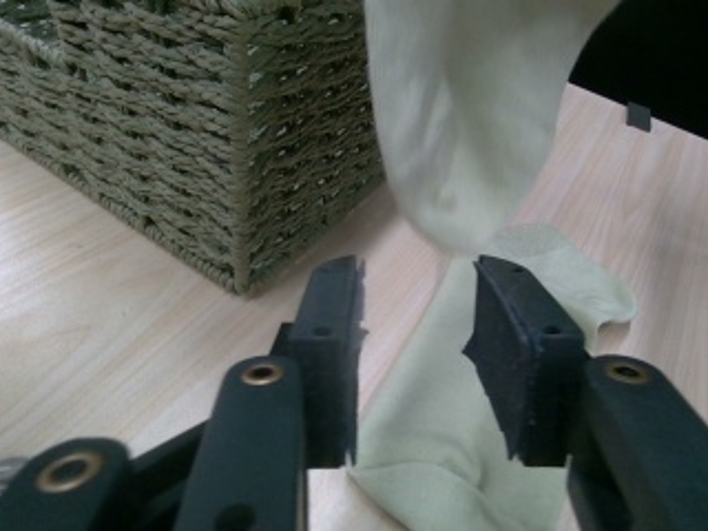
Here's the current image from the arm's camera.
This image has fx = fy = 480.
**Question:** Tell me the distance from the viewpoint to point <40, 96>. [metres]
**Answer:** Depth: 0.210 metres.

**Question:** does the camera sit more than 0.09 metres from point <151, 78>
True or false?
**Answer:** true

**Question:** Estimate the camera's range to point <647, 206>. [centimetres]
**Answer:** Depth: 30.9 centimetres.

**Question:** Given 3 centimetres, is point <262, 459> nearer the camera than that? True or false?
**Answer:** false

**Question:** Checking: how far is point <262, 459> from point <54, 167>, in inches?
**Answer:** Roughly 9.3 inches.

